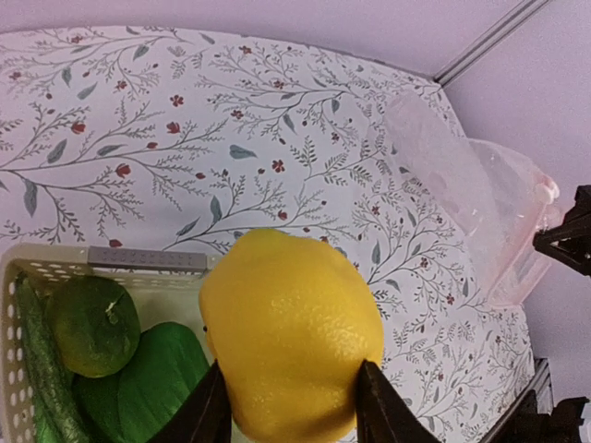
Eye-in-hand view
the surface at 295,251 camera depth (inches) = 4
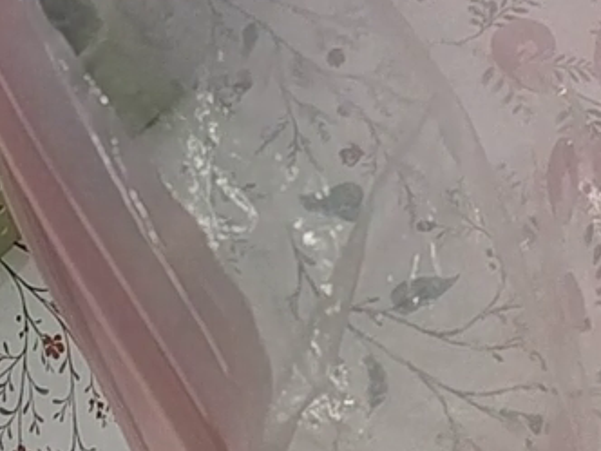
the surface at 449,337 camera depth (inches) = 11
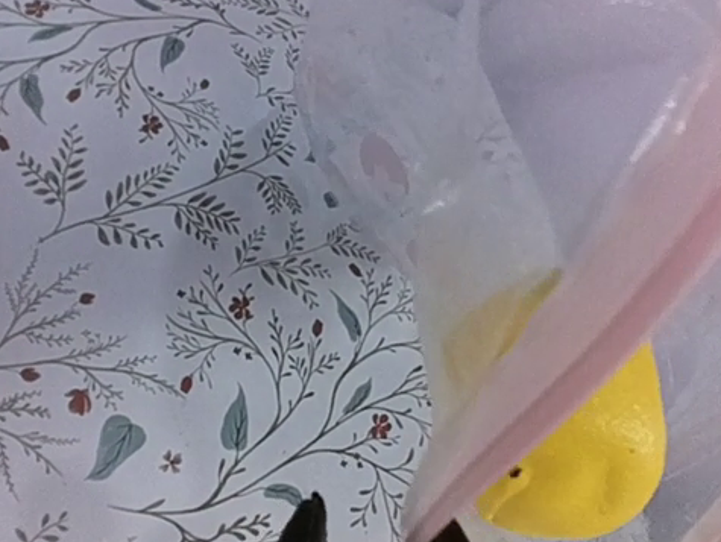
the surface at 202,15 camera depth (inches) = 12
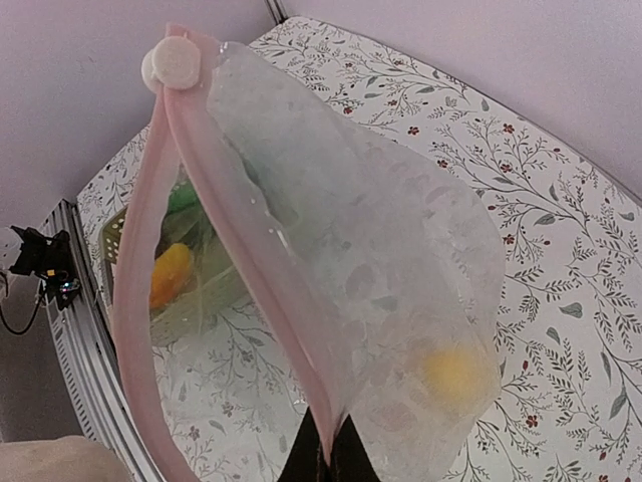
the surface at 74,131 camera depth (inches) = 24
